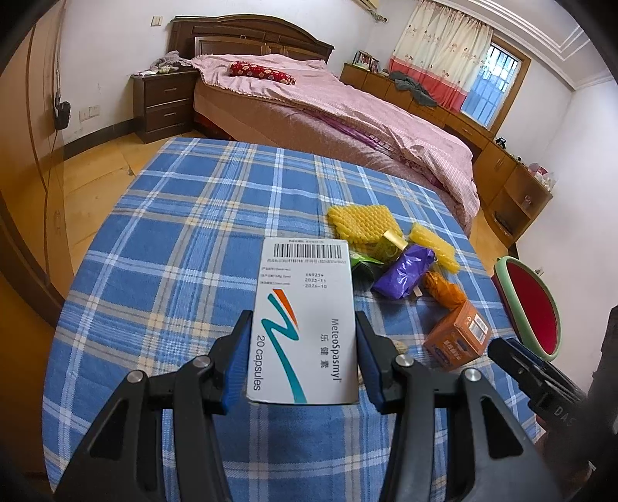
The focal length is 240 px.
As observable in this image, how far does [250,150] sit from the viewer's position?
0.360 meters

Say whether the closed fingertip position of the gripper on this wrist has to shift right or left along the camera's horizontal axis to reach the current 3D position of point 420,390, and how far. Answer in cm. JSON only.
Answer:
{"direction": "right", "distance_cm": 3.6}

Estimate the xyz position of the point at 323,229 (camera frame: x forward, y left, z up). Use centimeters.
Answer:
(27.2, -2.0, 3.0)

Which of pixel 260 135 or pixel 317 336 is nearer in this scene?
pixel 317 336

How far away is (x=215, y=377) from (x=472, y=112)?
3946mm

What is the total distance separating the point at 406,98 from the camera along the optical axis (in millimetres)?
2441

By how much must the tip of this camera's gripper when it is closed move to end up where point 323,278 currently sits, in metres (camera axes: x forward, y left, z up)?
(-0.010, -0.009, 0.023)

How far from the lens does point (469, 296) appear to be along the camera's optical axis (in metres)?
0.268

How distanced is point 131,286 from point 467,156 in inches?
78.67

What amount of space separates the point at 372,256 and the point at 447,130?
3.171 meters

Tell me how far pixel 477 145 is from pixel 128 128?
367.3 centimetres

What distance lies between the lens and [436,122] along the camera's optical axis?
2370mm

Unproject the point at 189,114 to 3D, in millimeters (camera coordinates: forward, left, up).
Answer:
(1382, 863, 1040)

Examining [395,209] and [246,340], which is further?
[395,209]

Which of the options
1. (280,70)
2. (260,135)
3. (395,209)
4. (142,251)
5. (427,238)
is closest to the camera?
(142,251)

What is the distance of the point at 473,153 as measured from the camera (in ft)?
7.456

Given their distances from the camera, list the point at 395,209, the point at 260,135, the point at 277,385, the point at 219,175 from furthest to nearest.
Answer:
1. the point at 260,135
2. the point at 395,209
3. the point at 219,175
4. the point at 277,385

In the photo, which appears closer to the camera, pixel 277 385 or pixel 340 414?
pixel 277 385

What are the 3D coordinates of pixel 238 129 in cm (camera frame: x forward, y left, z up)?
(120.9, 39.3, 73.0)

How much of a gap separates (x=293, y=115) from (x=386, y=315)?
3.457 ft

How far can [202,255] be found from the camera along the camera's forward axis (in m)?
0.205

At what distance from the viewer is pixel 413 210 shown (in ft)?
1.228

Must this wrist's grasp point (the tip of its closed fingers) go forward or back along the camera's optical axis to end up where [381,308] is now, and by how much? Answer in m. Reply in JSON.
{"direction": "forward", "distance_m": 0.089}

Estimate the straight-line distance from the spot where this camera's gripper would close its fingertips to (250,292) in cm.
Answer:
7.9

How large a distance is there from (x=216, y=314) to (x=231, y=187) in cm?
17.3

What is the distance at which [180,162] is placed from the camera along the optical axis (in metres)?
0.292

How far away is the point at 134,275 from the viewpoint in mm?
168
